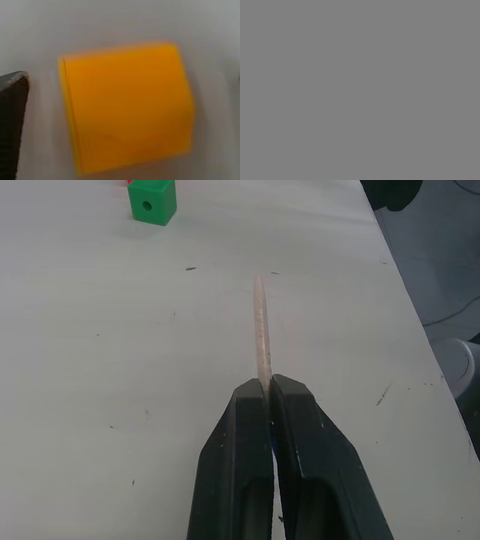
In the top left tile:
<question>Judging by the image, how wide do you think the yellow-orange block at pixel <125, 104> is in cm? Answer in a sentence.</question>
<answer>The estimated width of the yellow-orange block at pixel <125, 104> is 3.2 cm.</answer>
